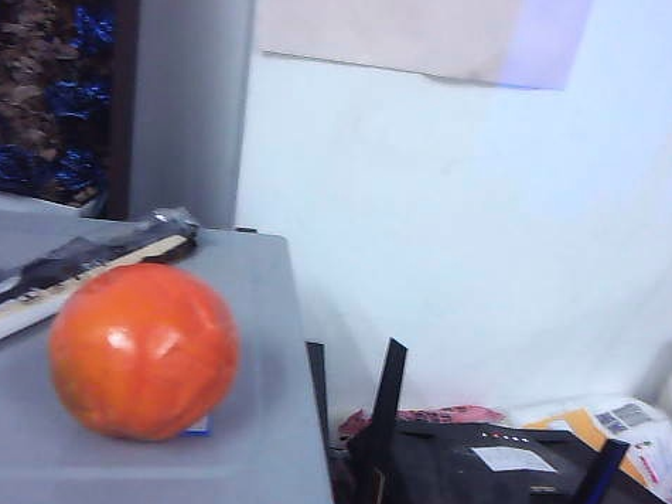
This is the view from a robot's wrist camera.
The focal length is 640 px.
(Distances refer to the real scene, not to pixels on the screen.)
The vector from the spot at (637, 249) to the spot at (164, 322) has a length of 60.1 centimetres.
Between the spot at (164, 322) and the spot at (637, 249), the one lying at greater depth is the spot at (637, 249).
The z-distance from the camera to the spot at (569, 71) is 60.0 centimetres.
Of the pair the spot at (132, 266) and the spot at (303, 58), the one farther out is the spot at (303, 58).
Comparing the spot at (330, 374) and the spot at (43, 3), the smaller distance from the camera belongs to the spot at (43, 3).
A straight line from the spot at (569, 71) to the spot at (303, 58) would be 24.9 centimetres long.
